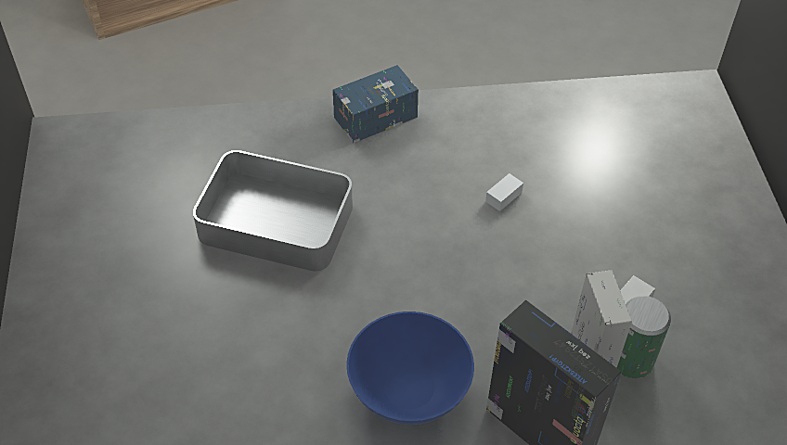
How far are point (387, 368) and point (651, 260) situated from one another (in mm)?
468

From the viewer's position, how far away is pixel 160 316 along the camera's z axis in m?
1.578

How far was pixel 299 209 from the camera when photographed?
5.617 ft

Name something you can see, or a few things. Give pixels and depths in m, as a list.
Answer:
- box [602,316]: 1.358 m
- bowl [410,367]: 1.520 m

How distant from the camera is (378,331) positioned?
59.38 inches

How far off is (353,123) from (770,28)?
713 millimetres

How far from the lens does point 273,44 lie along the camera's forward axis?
2.919 m

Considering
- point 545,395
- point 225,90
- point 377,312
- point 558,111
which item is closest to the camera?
point 545,395

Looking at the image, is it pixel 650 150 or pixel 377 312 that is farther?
pixel 650 150

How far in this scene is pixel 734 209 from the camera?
1.724m

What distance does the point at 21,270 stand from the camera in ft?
5.351

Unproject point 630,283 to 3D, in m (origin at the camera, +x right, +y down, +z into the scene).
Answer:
(0.363, 0.093, 1.591)

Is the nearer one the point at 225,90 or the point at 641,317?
the point at 641,317

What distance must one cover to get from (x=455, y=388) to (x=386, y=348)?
0.120 m

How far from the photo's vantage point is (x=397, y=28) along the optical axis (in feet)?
9.742

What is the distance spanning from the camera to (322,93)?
279.7 cm

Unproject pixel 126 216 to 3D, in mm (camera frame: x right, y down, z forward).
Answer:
(-436, -10, 1702)

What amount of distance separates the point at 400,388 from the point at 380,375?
0.117 ft
